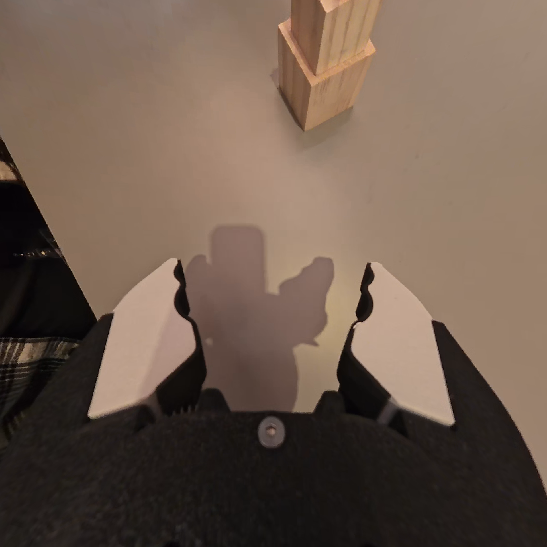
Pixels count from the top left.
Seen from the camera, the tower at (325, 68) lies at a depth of 15.8 cm.
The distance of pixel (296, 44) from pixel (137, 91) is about 15.6 cm.
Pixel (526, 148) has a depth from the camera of 20.2 cm.
